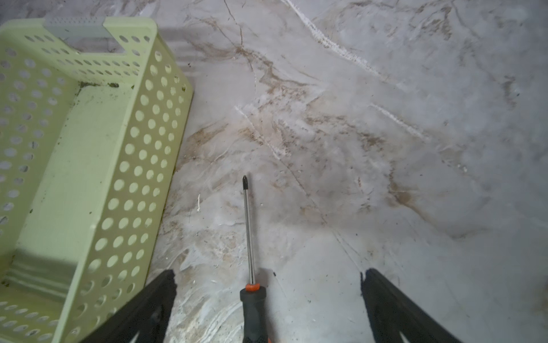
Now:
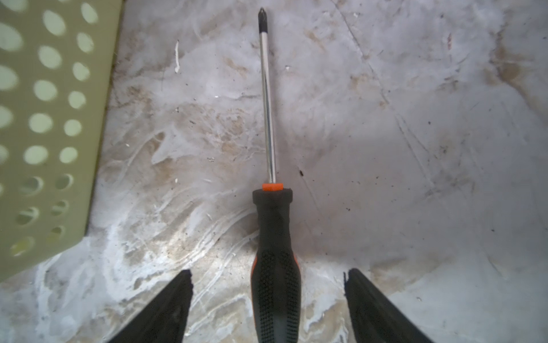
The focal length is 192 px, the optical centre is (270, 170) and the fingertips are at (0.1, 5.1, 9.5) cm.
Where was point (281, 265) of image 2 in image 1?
out of view
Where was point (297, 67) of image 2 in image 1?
[267, 203]
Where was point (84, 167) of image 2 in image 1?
[141, 276]
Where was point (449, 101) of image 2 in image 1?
[367, 219]
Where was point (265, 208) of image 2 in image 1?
[247, 303]
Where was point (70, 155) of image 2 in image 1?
[136, 270]
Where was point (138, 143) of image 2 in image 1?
[173, 257]
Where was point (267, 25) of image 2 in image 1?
[247, 183]
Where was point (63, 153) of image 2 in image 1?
[133, 270]
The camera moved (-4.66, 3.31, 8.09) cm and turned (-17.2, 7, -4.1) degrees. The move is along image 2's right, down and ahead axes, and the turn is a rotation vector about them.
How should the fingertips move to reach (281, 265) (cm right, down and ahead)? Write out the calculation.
In image 1: out of view, so can't triangulate
Depth by eye ≈ 10.8 cm
Right of the camera ≈ 0.7 cm
Down from the camera ≈ 5.0 cm
Offset = (right, down, depth) - fingertips = (0.7, 5.0, 10.8) - (0.1, 5.1, 9.5) = (0.6, -0.1, 1.3) cm
Between the fingers? maybe
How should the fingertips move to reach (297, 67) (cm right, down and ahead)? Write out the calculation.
In image 1: (267, 203)
Lens distortion: small, but non-square pixels can throw off triangulation
Depth by eye ≈ 12.7 cm
Right of the camera ≈ 1.8 cm
Down from the camera ≈ -6.4 cm
Offset = (right, down, depth) - fingertips = (1.8, -6.4, 12.7) - (0.1, 5.1, 9.5) = (1.7, -11.5, 3.2) cm
Between the fingers? no
